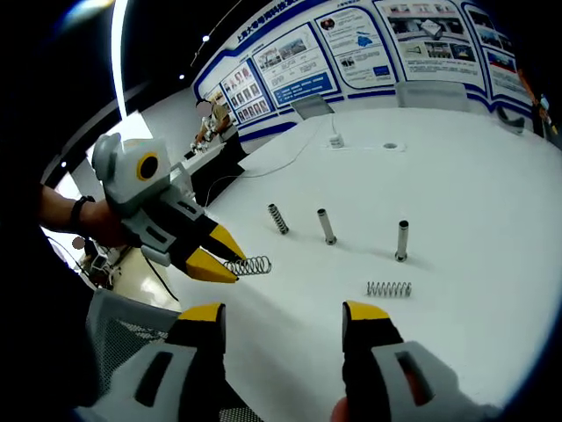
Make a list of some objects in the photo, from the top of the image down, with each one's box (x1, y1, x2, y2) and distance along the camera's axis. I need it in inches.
- information poster board: [220, 61, 272, 124]; 106.3 in
- information poster board: [205, 85, 238, 124]; 124.7 in
- gray chair: [291, 94, 335, 120]; 59.5 in
- metal pin: [317, 208, 337, 245]; 10.2 in
- metal pin: [395, 221, 409, 262]; 7.3 in

